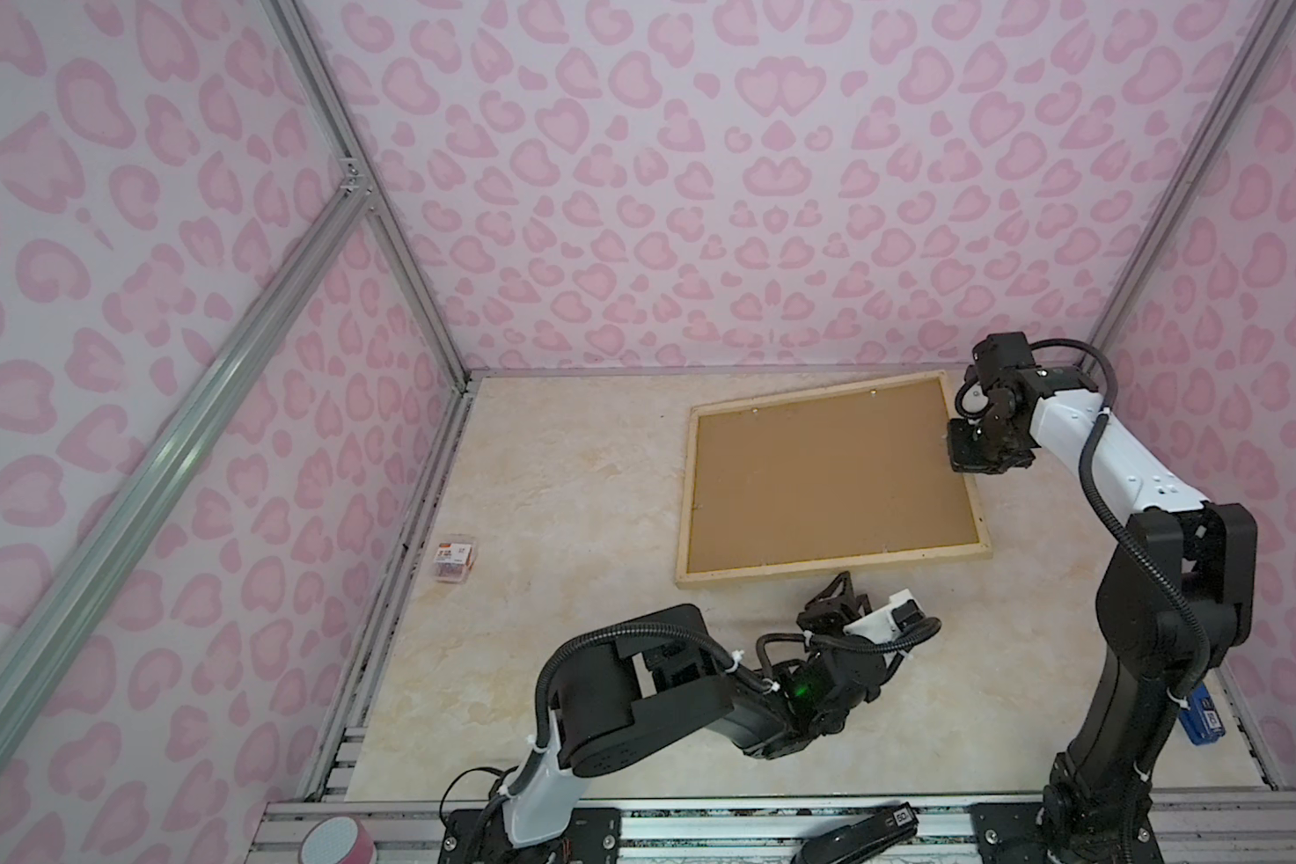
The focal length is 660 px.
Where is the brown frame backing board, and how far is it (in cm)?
(867, 472), 106.7 cm
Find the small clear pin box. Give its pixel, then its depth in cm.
(453, 561), 96.7 cm
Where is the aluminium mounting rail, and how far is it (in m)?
(1000, 856), 0.736 m
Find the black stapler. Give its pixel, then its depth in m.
(831, 851), 0.692 m
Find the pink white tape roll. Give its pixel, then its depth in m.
(338, 853), 0.690 m
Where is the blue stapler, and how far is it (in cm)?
(1201, 721), 80.4 cm
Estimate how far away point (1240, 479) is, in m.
0.914
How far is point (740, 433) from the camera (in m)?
1.127
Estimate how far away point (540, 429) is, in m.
1.153
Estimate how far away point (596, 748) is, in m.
0.471
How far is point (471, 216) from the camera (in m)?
1.017
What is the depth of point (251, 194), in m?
0.761
